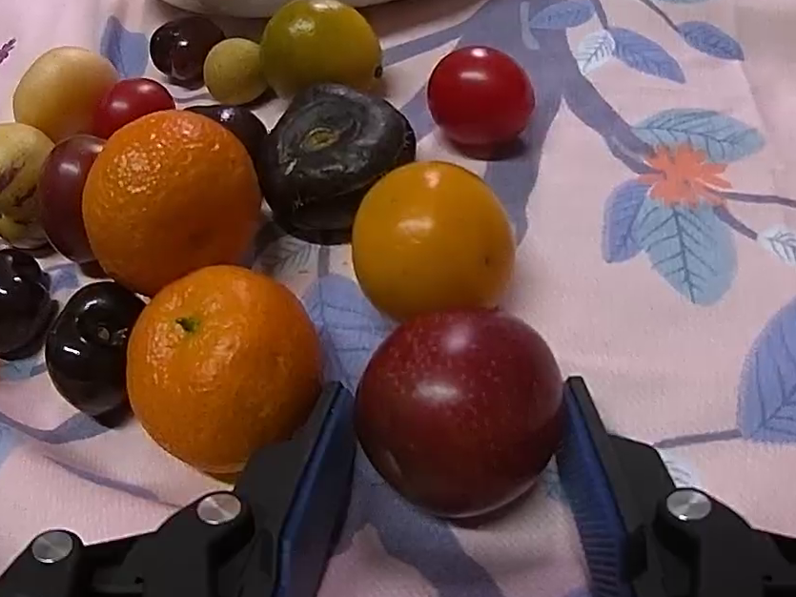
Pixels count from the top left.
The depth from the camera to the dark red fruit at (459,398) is 4 in.
